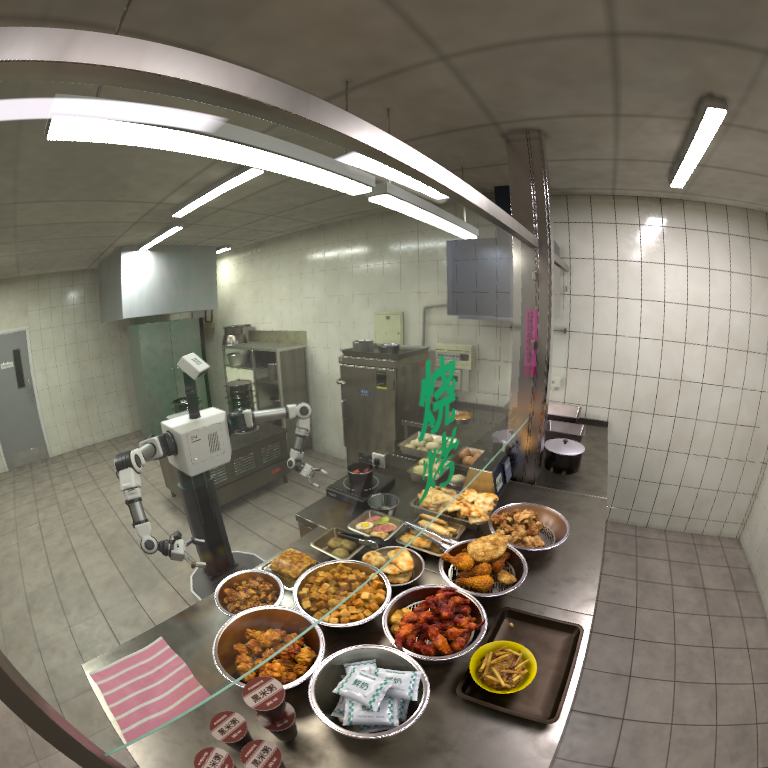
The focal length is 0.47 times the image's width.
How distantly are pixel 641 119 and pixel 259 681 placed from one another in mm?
2400

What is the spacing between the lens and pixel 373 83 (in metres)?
1.092

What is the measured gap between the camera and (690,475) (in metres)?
2.187

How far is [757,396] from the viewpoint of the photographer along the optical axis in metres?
1.753

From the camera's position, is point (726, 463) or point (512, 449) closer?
point (512, 449)

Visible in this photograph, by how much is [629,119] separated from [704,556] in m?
3.163

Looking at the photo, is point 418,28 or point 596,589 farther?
point 596,589

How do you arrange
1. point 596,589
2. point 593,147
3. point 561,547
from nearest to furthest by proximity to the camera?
point 596,589, point 561,547, point 593,147

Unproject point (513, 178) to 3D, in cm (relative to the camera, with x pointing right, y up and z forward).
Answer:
(65.6, 104.0, 153.3)

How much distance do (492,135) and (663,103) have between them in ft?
3.040

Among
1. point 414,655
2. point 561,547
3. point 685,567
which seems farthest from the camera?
point 685,567

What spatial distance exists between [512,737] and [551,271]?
181.4 cm

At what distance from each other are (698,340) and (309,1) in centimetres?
310.4

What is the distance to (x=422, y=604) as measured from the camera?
0.936 metres

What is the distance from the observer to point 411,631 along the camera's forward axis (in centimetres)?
80.8

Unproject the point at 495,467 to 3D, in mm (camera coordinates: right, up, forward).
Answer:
(543, -407, 1662)

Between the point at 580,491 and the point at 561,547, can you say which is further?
the point at 580,491

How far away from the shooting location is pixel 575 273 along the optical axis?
98.58 inches

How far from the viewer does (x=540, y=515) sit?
4.676 ft

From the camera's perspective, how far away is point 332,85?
1090 mm

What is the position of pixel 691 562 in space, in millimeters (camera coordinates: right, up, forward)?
(2468, -1433, 1876)

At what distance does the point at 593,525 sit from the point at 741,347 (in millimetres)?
2084

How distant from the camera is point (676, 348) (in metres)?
2.142
